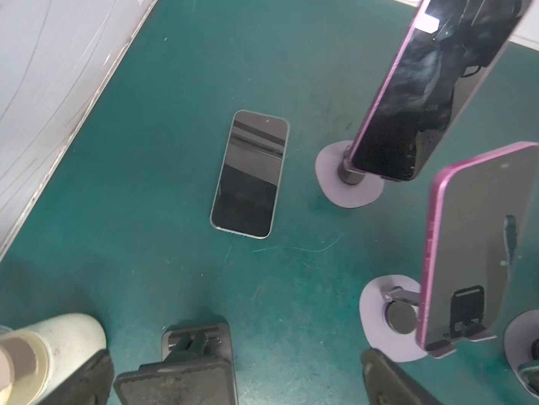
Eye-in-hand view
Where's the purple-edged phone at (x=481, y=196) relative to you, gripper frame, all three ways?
0.153 m right, 0.029 m up, 0.083 m forward
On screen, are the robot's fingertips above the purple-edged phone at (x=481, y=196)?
no
